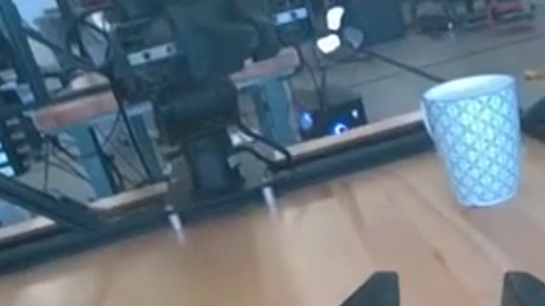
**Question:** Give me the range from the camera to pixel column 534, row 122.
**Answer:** 70.0 cm

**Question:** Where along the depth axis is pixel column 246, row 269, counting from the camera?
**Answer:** 58.3 cm

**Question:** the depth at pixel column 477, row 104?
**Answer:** 54.0 cm

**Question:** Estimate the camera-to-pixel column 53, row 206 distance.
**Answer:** 76.3 cm

